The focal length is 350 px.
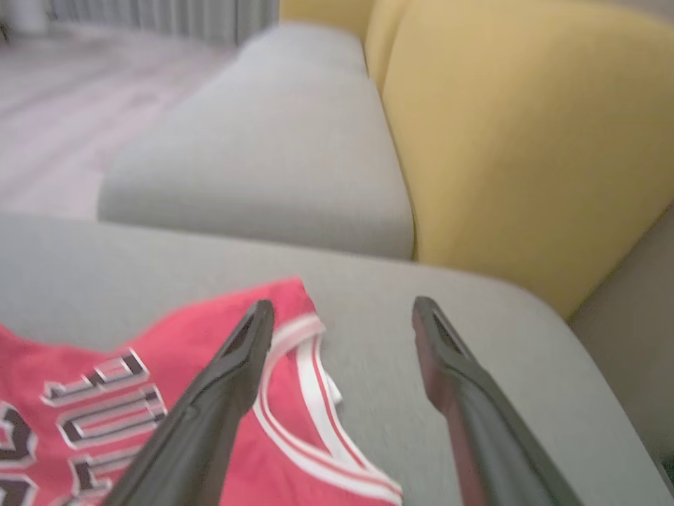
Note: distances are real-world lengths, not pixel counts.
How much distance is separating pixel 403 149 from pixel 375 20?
145.8 cm

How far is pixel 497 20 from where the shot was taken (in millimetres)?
558

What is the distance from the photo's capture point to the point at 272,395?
0.832ft

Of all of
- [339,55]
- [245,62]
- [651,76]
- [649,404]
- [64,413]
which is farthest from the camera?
[339,55]

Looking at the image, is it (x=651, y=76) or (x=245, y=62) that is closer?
(x=651, y=76)

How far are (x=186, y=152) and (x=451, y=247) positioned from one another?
0.493m

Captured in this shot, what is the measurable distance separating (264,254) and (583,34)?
0.452 metres

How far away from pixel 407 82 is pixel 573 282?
27.74 inches

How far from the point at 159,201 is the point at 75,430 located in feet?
1.477

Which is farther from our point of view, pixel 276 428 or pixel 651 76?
pixel 651 76

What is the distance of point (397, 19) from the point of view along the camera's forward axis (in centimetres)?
138.5

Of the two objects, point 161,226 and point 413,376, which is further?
point 161,226

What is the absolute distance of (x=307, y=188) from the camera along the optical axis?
621 millimetres

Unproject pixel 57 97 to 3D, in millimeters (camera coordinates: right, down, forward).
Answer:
(-1360, -759, 1700)

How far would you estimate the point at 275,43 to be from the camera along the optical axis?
1.600 m

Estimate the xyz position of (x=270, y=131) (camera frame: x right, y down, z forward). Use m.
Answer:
(-0.140, -0.254, 0.752)

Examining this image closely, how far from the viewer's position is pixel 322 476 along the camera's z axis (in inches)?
8.25

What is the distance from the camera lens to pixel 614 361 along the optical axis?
1.854 ft

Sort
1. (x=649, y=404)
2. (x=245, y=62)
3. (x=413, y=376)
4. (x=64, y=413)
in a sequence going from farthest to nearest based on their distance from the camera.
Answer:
(x=245, y=62) > (x=649, y=404) > (x=413, y=376) > (x=64, y=413)

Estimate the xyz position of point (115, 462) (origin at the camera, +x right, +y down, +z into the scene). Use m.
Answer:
(-0.135, 0.128, 0.198)

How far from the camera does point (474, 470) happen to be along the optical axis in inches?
2.37

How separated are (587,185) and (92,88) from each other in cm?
227.3

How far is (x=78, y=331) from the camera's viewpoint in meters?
0.282
